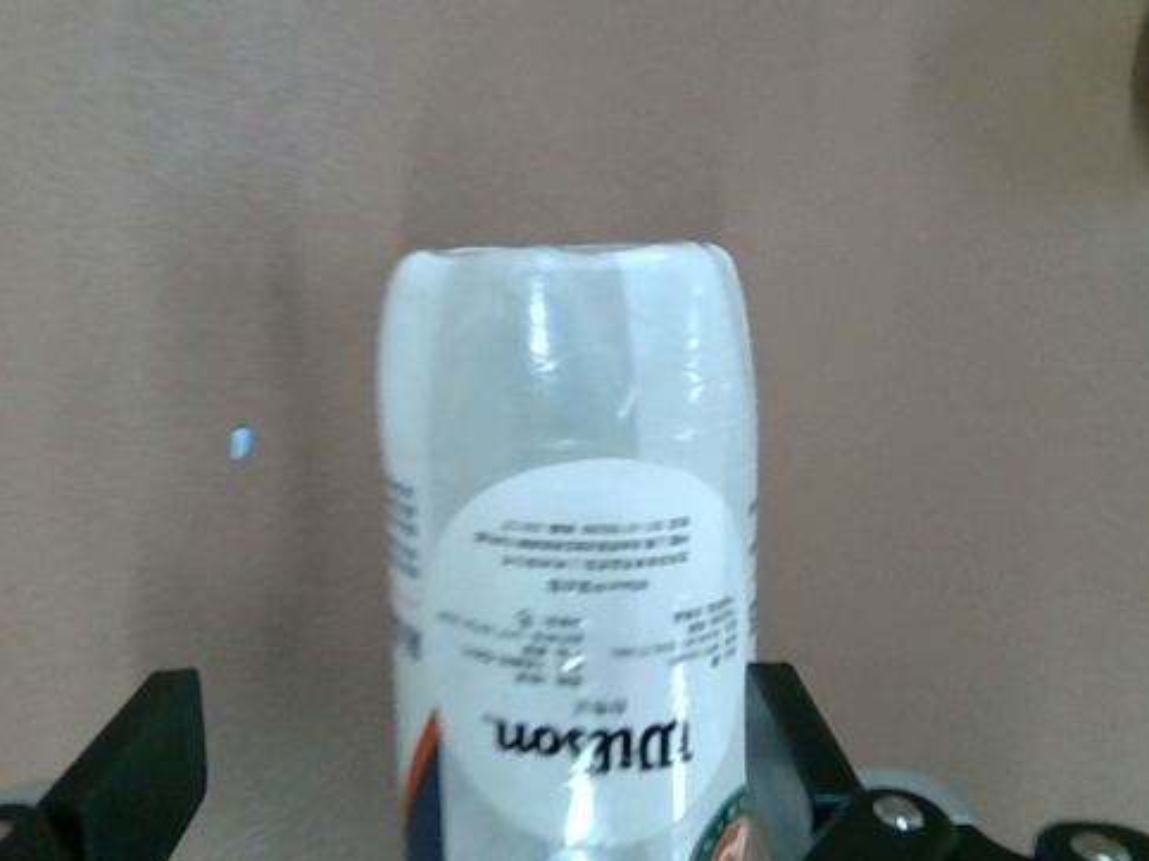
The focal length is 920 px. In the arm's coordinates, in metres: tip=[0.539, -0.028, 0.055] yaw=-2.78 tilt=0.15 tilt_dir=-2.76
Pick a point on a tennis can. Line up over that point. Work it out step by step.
Tennis can: pixel (574, 629)
Where the gripper would land: (472, 668)
Offset right in the picture ≈ 0.017 m
Offset up in the picture ≈ 0.009 m
Picture right, in the arm's axes = (cos(yaw), sin(yaw)) = (cos(-2.78), sin(-2.78)) = (-0.935, -0.354)
Picture up, in the arm's axes = (-sin(yaw), cos(yaw)) = (0.354, -0.935)
Move = offset right * picture right + offset up * picture up = 0.017 * (-0.935, -0.354) + 0.009 * (0.354, -0.935) = (-0.013, -0.014) m
New position = tip + move = (0.539, -0.028) + (-0.013, -0.014) = (0.526, -0.042) m
Length of the move = sqrt((-0.013)^2 + (-0.014)^2) = 0.019 m
Lined up before the move (within 0.02 m)? 0.019 < 0.02, so yes
